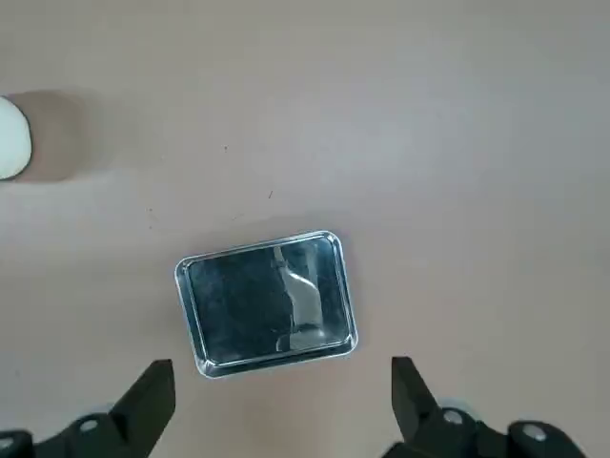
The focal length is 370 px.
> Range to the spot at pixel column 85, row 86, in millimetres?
565 millimetres
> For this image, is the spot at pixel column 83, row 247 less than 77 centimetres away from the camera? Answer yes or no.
yes
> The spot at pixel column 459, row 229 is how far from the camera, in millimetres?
588 millimetres
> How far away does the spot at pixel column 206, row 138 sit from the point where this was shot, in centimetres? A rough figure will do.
57 centimetres
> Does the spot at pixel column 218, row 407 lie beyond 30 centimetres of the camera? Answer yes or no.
yes
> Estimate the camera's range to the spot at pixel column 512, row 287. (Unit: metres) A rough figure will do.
0.60 metres
